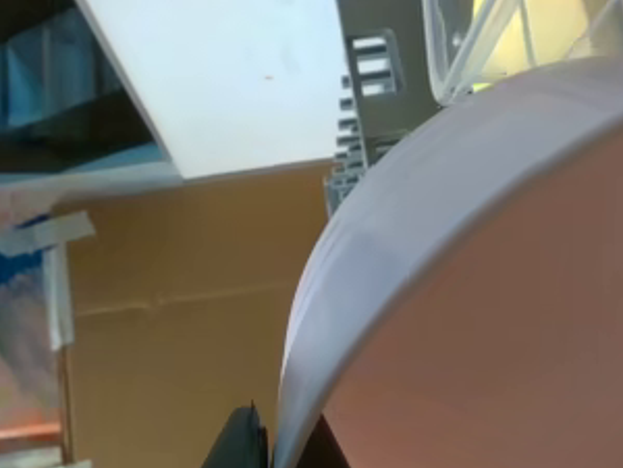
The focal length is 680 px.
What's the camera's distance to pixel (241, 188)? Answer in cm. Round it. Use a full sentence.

In this image, the depth of pixel (241, 188) is roughly 123 cm.

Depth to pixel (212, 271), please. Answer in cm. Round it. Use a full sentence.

Measured from the camera, pixel (212, 271) is 120 cm away.

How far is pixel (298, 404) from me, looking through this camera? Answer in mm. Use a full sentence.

Along the camera's viewing axis, pixel (298, 404) is 83 mm out.

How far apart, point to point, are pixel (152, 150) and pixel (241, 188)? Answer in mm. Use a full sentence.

The estimated distance from pixel (241, 188) to pixel (152, 150) is 175 mm.

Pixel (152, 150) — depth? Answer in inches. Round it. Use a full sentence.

In this image, the depth of pixel (152, 150) is roughly 47 in.

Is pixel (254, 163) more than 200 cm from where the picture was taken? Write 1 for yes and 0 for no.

0

